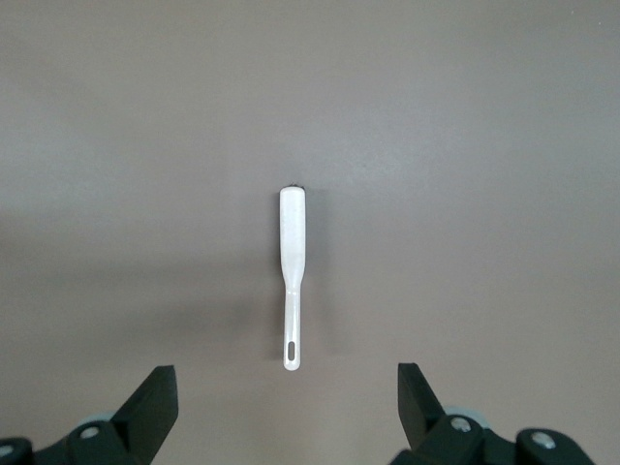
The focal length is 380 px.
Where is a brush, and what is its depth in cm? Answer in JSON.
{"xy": [292, 252], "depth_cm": 58.6}
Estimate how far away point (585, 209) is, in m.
0.633
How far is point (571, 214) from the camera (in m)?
0.633
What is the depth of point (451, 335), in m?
0.648
